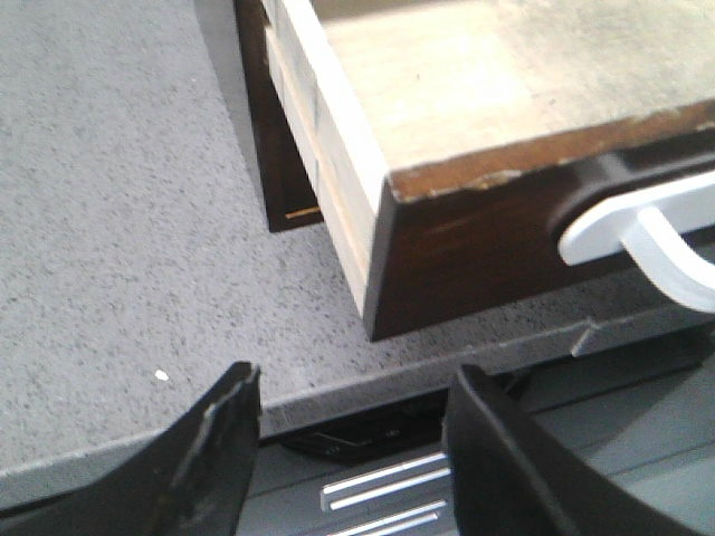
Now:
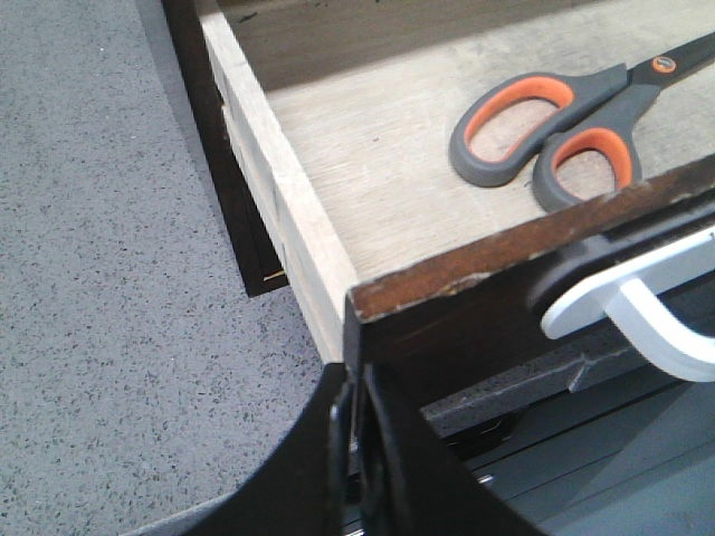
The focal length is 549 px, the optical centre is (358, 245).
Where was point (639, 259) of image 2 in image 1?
[660, 188]
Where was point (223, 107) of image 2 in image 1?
[268, 28]
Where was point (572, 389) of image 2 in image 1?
[575, 353]
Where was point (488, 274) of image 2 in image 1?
[519, 172]
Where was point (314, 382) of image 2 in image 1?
[327, 317]
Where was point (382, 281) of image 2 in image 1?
[419, 169]
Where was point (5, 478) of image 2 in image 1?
[29, 373]
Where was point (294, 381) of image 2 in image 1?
[308, 314]
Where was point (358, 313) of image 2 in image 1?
[395, 193]
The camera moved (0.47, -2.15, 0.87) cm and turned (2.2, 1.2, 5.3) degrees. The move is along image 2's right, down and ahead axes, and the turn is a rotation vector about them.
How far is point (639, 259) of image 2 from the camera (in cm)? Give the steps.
In image 1: (660, 188)
Lens distortion: small
Without the rotation = (660, 188) rotated by (-2.2, -1.2, -5.3) degrees = (639, 183)
Parallax in y = 183 - 259 = -76 px
Pixels from centre = 183 - 245 = -62 px
Depth = (focal length * move down - pixels from centre * move ahead) / parallax = (549 * (-2.15) - (-62) * 0.87) / (-76) = (-1180.35 - (-53.94)) / (-76) = -1126.41 / (-76) = 14.8 cm
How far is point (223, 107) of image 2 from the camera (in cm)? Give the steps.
In image 1: (268, 28)
Lens distortion: small
Without the rotation = (268, 28) rotated by (-2.2, -1.2, -5.3) degrees = (239, 61)
Parallax in y = 61 - 107 = -46 px
Pixels from centre = 61 - 245 = -184 px
Depth = (focal length * move down - pixels from centre * move ahead) / parallax = (549 * (-2.15) - (-184) * 0.87) / (-46) = (-1180.35 - (-160.08)) / (-46) = -1020.27 / (-46) = 22.2 cm
